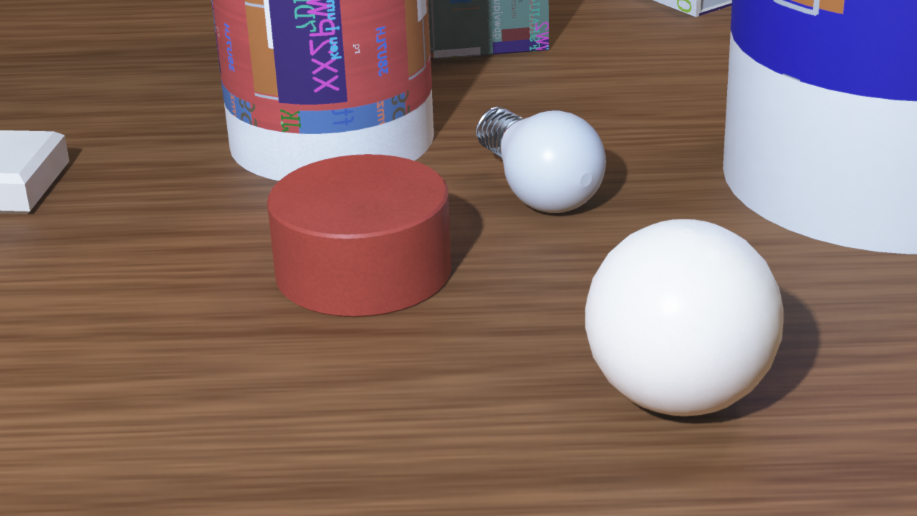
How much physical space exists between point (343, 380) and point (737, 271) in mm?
90

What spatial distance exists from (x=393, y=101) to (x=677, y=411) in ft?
0.466

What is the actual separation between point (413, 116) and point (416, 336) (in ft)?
0.303

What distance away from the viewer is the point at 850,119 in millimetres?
358

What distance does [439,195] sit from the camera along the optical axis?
0.358 m

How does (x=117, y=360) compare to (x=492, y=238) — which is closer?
(x=117, y=360)

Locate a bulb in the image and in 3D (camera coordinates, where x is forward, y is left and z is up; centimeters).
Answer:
[546,156], at (37.8, -2.2, 2.5)

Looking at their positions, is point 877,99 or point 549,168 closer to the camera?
point 877,99

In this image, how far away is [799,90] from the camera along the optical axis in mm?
364

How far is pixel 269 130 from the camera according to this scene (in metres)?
0.409

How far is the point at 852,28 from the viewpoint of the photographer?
1.141 feet

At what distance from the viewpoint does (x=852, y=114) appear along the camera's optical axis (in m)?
0.357

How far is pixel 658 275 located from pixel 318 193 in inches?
3.91

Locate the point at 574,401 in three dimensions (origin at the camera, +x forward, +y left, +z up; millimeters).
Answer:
(321, -24, -30)

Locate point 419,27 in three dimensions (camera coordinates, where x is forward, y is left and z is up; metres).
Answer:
(0.410, 0.010, 0.062)

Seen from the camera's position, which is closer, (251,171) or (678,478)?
(678,478)

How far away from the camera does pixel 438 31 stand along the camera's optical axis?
19.01 inches

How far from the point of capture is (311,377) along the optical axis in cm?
33.2
